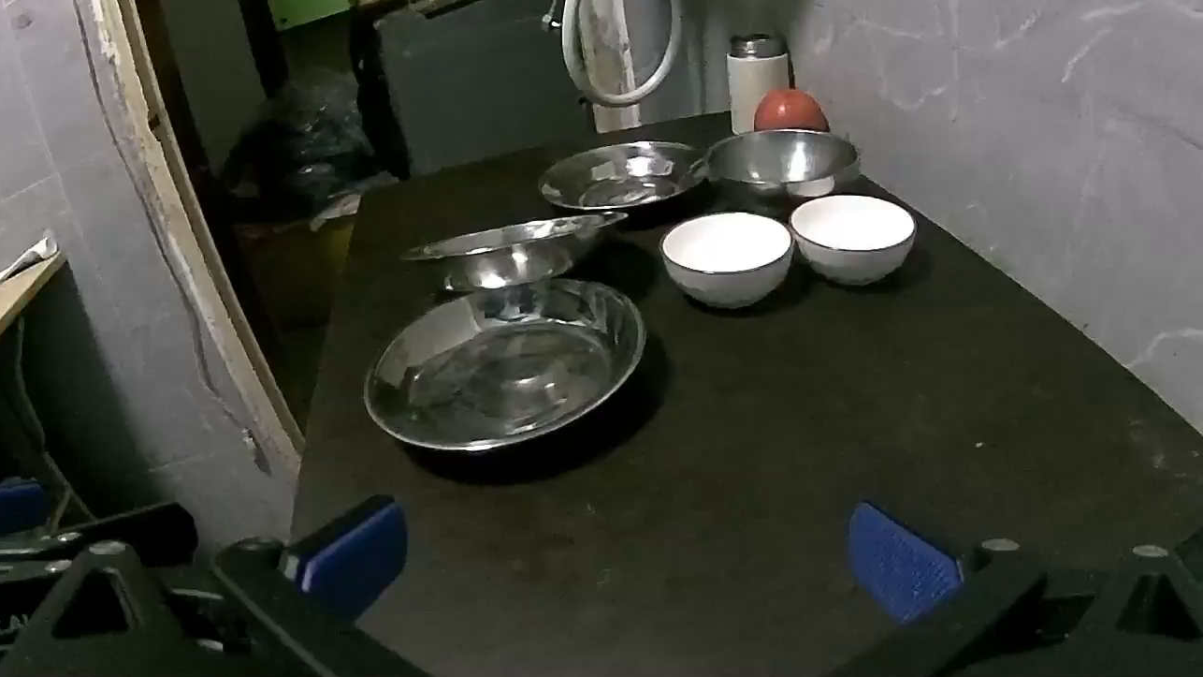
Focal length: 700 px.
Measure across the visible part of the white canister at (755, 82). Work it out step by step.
True size ~ 6.7 cm
Edges: (729, 85), (791, 80)
Apparent size = sqrt((791 - 729)**2 + (85 - 80)**2) = 62 px
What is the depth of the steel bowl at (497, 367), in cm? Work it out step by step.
True size ~ 16.5 cm
Edges: (365, 399), (645, 332)
Apparent size = sqrt((645 - 365)**2 + (399 - 332)**2) = 288 px
Depth = focal length * true size / apparent size = 700 * 16.5 / 288 = 40.1 cm
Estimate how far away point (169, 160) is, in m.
0.904
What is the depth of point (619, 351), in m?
0.394
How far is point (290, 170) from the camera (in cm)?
174.1
